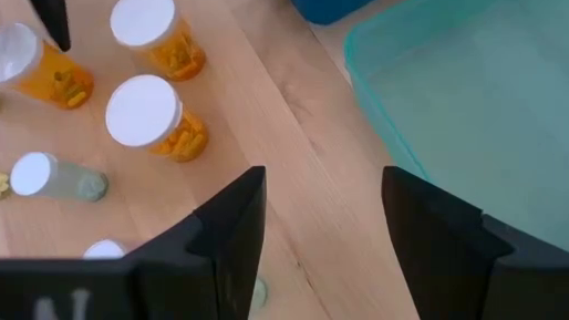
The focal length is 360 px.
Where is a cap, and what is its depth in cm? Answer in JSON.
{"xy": [145, 107], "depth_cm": 20.3}
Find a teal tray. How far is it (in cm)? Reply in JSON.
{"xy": [496, 65], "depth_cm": 25.1}
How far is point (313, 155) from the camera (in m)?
0.249
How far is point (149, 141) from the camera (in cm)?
19.6
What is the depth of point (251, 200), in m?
0.082
